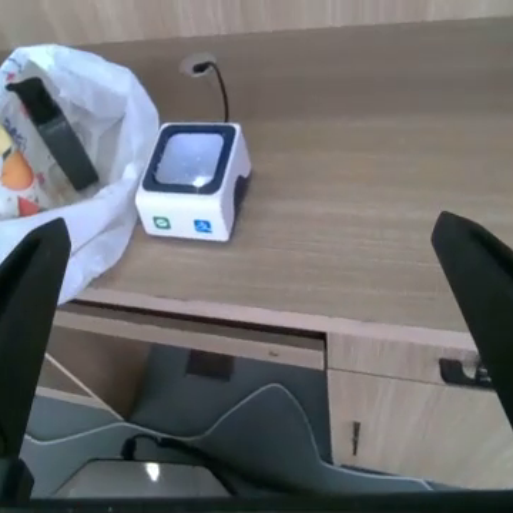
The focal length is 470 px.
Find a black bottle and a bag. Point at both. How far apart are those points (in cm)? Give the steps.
Black bottle: at (60, 137), depth ≈ 52.7 cm
Bag: at (104, 101), depth ≈ 64.0 cm
Difference in the image plane ≈ 8.1 cm
Depth difference = 64.0 - 52.7 = 11.3 cm
Total distance = √(difference in the image plane² + depth difference²) = √(8.1² + 11.3²) = 13.9 cm
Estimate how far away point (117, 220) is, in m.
0.501
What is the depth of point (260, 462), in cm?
102.2
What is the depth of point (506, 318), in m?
0.091
